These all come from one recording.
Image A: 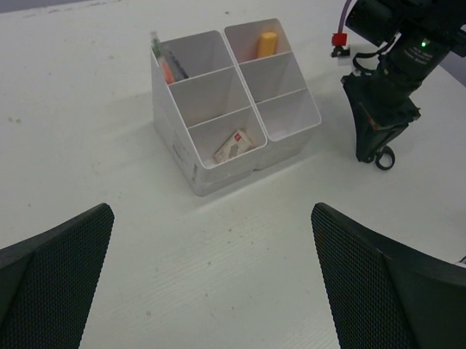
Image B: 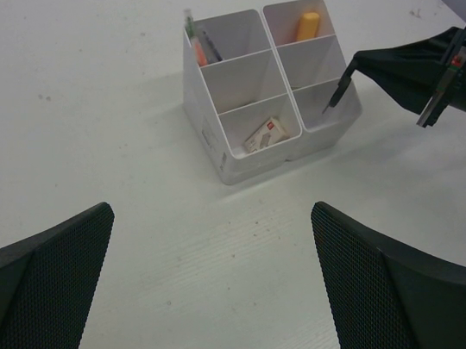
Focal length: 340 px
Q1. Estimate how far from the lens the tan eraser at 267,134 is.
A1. 419 millimeters, roughly.

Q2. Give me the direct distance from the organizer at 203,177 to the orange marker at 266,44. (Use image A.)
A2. I'd say 212 millimeters.

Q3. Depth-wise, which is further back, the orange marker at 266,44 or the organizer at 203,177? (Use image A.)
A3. I'd go with the orange marker.

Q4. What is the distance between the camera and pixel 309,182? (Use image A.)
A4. The depth is 487 millimeters.

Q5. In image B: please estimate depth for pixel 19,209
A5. Somewhere near 369 millimeters.

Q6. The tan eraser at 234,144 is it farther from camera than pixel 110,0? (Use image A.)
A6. No.

